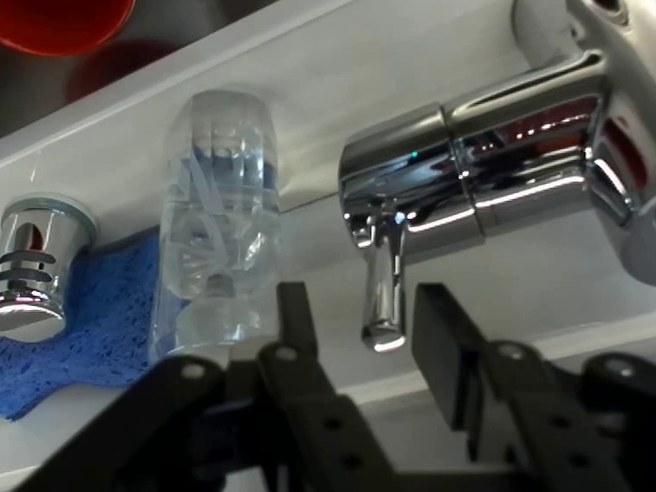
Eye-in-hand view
**Question:** What's the spatial distance between the blue sponge at 96,326 and point 378,18?
**Answer:** 17.5 centimetres

**Question:** Depth ordering question: the thin lever at 386,290 in front of the blue sponge at 96,326 relative to the camera? Write 1 for yes and 0 for no.
**Answer:** 1

**Question:** Distance of the thin lever at 386,290 relative to point 461,226?
**Answer:** 5.0 centimetres

**Question:** What depth would a depth sensor at the camera report for point 395,152?
**Answer:** 20.0 centimetres

